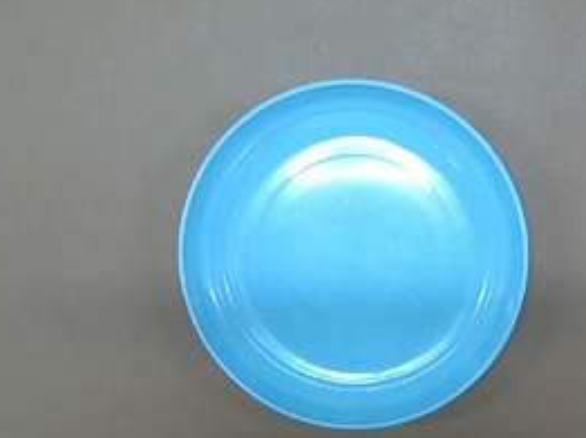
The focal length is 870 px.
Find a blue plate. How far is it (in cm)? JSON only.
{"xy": [356, 253], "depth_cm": 51.0}
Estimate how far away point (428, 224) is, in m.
0.505
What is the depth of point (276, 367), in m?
0.517
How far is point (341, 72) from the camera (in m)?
0.494
